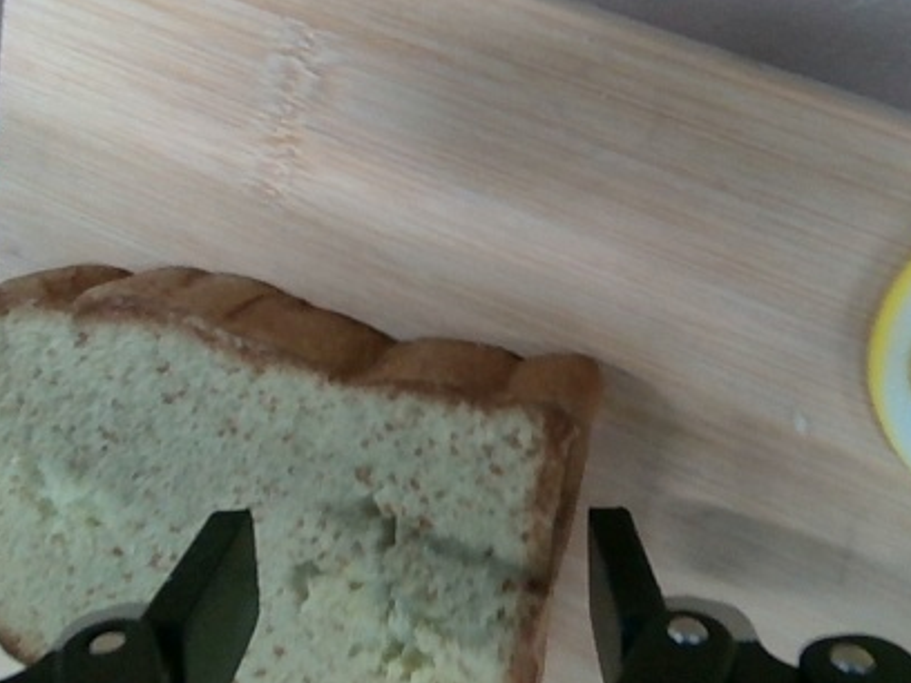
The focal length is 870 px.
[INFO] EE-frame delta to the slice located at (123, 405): left by 6.0 cm; up by 2.3 cm; forward by 1.3 cm
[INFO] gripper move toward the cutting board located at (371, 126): left by 0.9 cm; up by 7.9 cm; forward by 0.5 cm
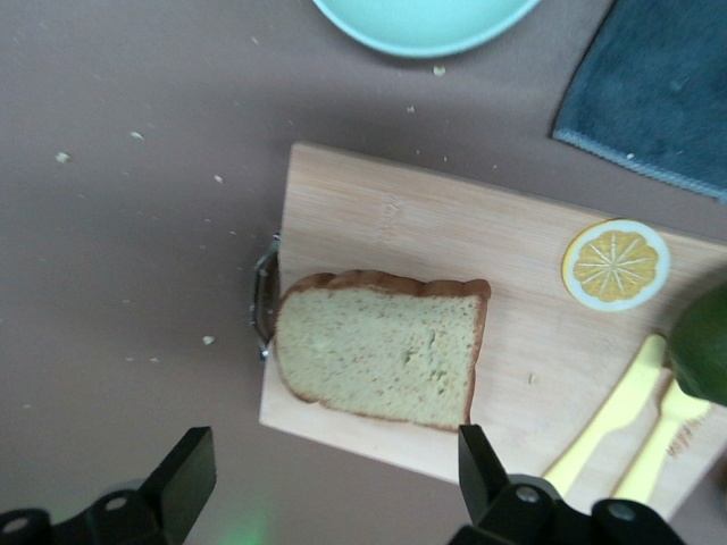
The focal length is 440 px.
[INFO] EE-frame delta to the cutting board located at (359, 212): right by 0.8 cm; up by 8.5 cm; forward by 12.7 cm
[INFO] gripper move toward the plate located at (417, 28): right by 3.7 cm; up by 17.3 cm; forward by 7.0 cm
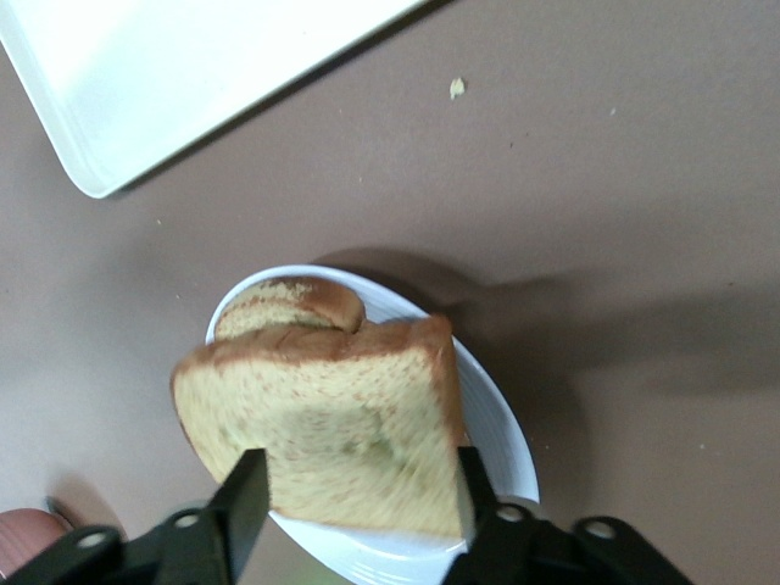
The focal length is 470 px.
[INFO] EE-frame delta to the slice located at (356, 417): left by 0.1 cm; up by 1.8 cm; back by 0.2 cm
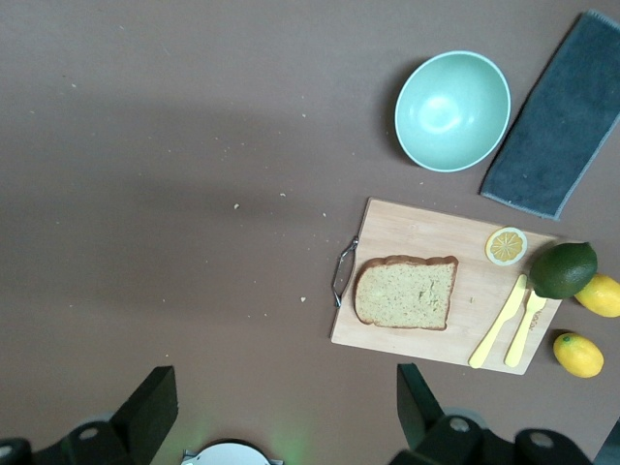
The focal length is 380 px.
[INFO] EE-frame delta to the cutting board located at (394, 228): right by 12.8 cm; up by 2.7 cm; forward by 35.7 cm
